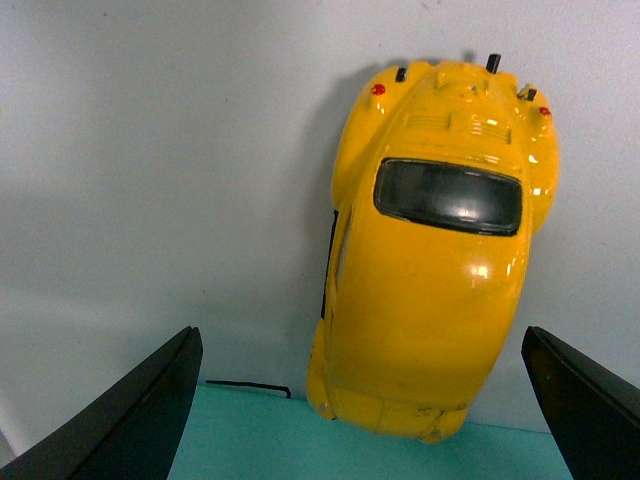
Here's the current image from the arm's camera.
Where along the depth axis is the spot at pixel (308, 98), counting from the camera?
Roughly 0.095 metres.
What's the distance to the spot at pixel (226, 45) from the camera position?
0.093 metres from the camera.
Of the spot at pixel (87, 429) and the spot at pixel (552, 370), which is a longer way from the camera?
That's the spot at pixel (552, 370).
Using depth, how far is the spot at pixel (191, 208) from the spot at pixel (308, 98)?
Straight line: 0.047 metres.
Please determine how far apart the spot at pixel (262, 95) and the spot at pixel (241, 218) are.
Roughly 0.034 metres.
What is the true 3D distance from the spot at pixel (226, 45) to the spot at pixel (87, 429)?
I get 0.084 metres.
